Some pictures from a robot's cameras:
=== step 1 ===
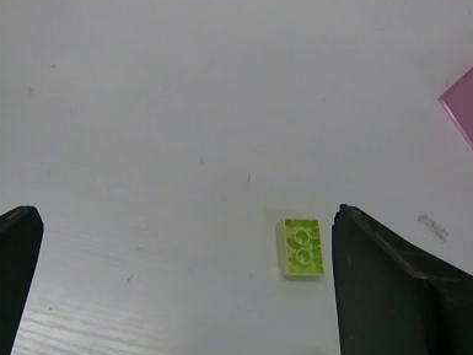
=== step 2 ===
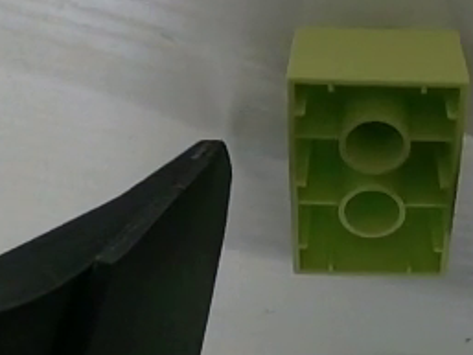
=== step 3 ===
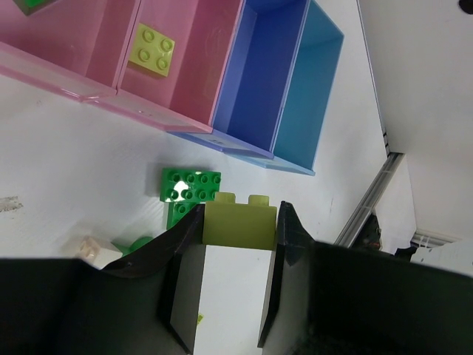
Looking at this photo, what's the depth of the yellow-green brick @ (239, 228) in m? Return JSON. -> {"value_m": 0.13}
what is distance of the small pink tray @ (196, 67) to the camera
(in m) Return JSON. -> {"value_m": 0.26}
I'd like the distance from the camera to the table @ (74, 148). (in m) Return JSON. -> {"value_m": 0.23}
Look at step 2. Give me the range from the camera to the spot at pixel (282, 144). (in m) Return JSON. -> {"value_m": 0.16}
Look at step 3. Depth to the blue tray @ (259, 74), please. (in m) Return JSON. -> {"value_m": 0.31}
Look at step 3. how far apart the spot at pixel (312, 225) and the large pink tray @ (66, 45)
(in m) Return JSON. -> {"value_m": 0.40}
